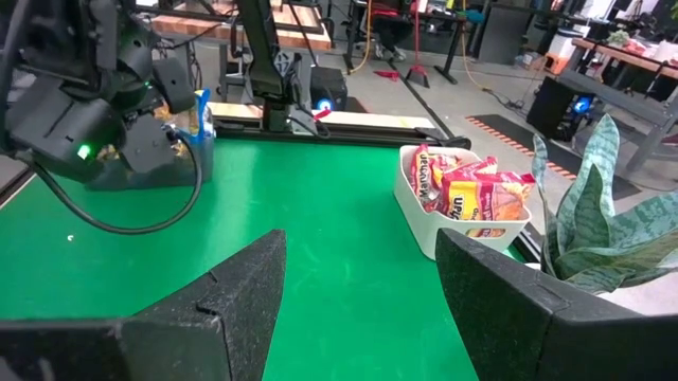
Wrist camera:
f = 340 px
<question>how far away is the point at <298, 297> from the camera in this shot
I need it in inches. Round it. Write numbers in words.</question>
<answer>fifteen inches</answer>
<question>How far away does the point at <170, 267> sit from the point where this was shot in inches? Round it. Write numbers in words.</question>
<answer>sixteen inches</answer>
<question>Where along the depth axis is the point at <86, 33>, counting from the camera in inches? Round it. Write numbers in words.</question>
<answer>nine inches</answer>
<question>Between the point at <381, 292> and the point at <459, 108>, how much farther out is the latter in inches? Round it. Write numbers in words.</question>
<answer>one hundred twenty-six inches</answer>
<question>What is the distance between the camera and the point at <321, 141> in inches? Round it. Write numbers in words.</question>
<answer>twenty-eight inches</answer>
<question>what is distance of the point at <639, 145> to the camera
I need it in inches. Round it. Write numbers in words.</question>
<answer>one hundred eighteen inches</answer>
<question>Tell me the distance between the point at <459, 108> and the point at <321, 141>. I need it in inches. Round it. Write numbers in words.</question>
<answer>one hundred twenty-nine inches</answer>
